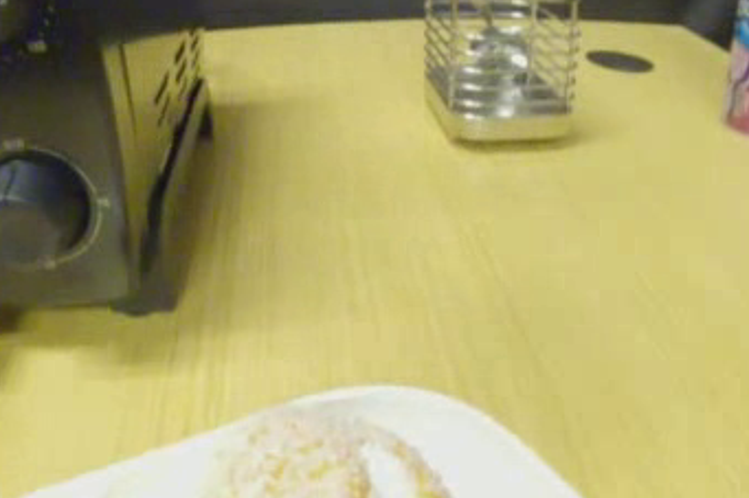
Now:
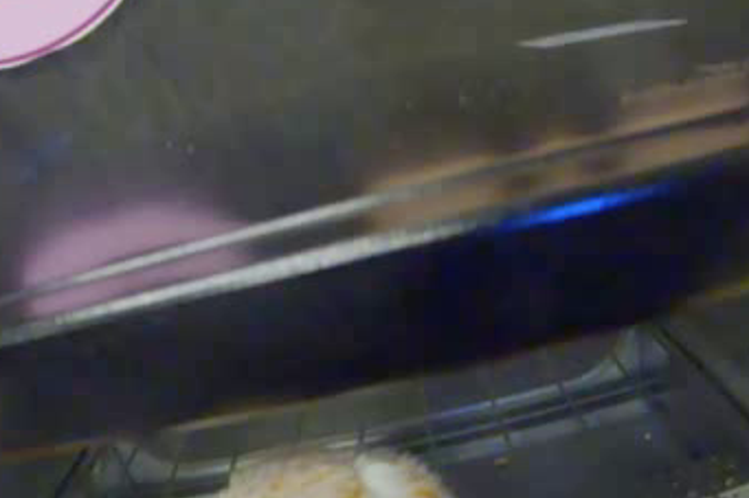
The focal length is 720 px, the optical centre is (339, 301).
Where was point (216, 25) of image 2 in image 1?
out of view
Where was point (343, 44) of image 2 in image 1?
out of view
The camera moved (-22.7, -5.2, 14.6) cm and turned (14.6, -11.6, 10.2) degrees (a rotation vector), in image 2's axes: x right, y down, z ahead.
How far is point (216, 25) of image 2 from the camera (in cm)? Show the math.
Match in image 1: out of view, so can't triangulate
Estimated depth ~ 52.3 cm
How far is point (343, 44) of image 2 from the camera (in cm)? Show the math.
Match in image 1: out of view, so can't triangulate
Estimated depth ~ 52.4 cm
